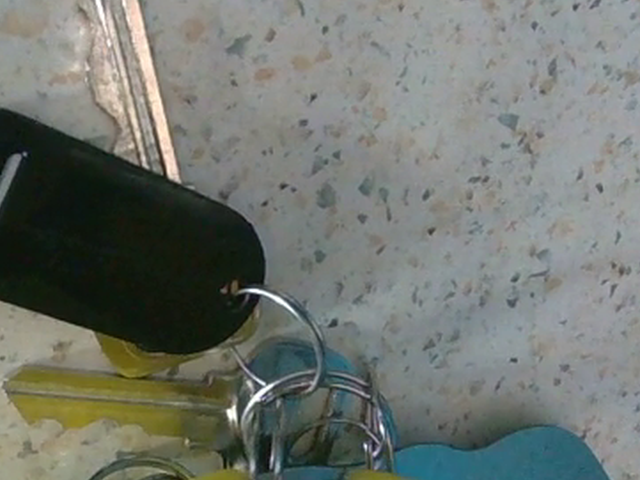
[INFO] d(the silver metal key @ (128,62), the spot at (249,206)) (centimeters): 2.6
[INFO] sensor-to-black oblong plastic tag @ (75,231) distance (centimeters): 8.2
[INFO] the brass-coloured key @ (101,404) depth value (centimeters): 9.5
